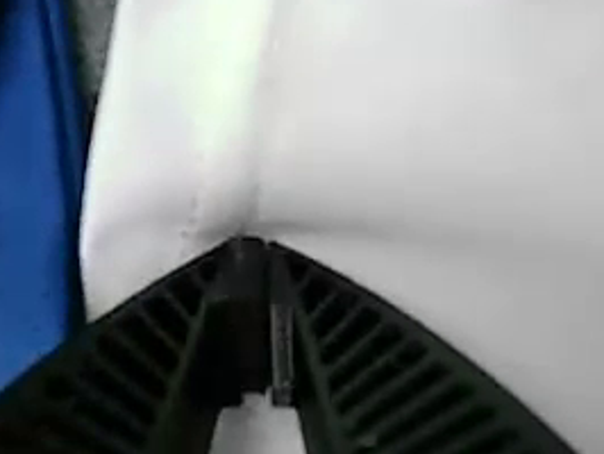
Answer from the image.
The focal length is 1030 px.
[request] What's the distance to the spot at pixel 389,337 from the camera position? (Unit: metres) Digits only.
[reply] 0.108
[request] Let me know the depth of the spot at pixel 235,346. (Unit: metres) Digits only.
[reply] 0.115
[request] In this picture, how far from the camera is the spot at pixel 355,64? (Unit: metres) Digits only.
[reply] 0.114
[request] Need depth of the spot at pixel 432,196 from the camera. (Unit: metres) Digits only.
[reply] 0.118
